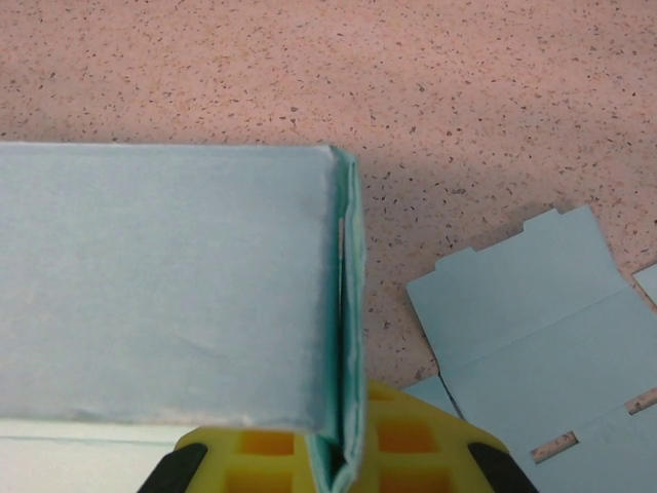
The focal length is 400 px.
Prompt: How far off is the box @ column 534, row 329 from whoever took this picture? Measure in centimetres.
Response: 18.0 cm.

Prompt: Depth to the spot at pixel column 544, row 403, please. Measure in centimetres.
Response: 16.7 cm.

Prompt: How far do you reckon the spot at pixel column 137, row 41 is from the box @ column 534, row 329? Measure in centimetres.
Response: 30.5 cm.

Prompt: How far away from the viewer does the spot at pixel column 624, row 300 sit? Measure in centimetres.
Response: 18.3 cm.

